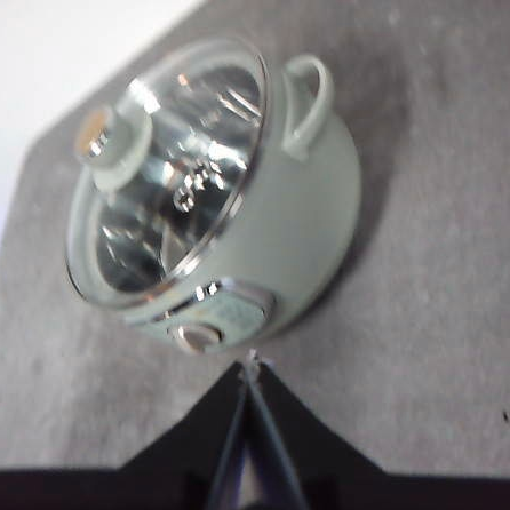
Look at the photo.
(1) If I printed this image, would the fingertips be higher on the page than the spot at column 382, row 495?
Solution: Yes
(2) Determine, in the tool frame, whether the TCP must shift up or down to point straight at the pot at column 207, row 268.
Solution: Down
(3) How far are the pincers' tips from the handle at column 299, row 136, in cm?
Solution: 24.4cm
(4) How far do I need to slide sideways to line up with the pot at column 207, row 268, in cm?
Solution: Left by 3.1cm
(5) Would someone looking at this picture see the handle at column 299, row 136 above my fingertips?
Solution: Yes
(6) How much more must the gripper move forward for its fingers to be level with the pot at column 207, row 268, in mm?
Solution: 216mm
